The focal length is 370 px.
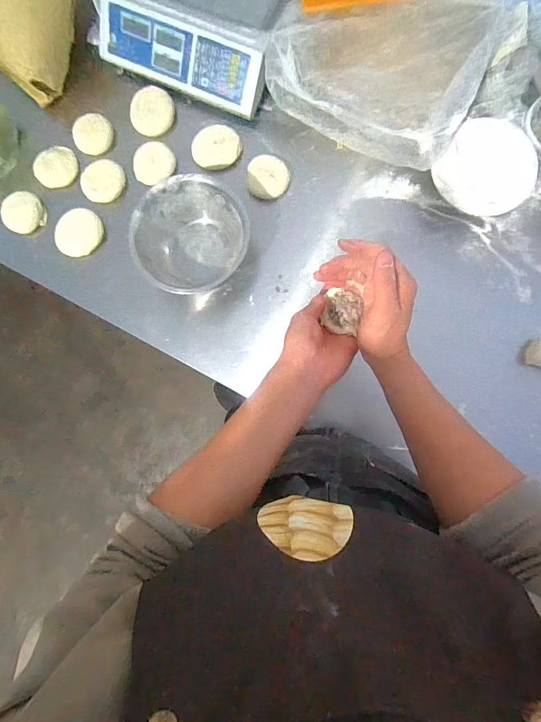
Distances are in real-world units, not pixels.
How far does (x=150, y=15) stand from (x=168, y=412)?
125.3 centimetres

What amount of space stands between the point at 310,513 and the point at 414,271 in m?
0.55

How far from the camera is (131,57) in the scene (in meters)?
0.73

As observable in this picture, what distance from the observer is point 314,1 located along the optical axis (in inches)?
25.28

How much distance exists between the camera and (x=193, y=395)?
5.132 ft

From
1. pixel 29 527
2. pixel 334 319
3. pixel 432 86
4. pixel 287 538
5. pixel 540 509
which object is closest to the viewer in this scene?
pixel 287 538

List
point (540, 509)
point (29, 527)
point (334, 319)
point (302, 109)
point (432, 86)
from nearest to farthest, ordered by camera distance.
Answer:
1. point (540, 509)
2. point (334, 319)
3. point (432, 86)
4. point (302, 109)
5. point (29, 527)

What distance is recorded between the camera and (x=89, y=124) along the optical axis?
28.54 inches

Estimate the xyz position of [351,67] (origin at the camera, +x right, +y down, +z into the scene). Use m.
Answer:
(0.138, -0.501, 0.634)

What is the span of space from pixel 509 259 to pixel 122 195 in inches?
29.84

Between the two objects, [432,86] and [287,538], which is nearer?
[287,538]

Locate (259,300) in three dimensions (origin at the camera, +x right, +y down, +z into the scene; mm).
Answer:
(-20, -115, 713)

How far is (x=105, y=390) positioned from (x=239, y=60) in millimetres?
1371

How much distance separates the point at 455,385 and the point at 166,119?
0.76 meters

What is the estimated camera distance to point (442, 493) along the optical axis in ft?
1.28

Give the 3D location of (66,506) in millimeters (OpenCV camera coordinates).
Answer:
(-877, 627, 1598)

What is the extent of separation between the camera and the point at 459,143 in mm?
637

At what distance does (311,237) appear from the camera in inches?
27.71

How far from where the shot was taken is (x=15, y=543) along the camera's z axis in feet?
5.29

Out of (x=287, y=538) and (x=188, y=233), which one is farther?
(x=188, y=233)

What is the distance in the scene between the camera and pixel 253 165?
0.71m

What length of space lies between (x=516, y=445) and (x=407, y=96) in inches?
24.44

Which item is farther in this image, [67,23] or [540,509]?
[67,23]
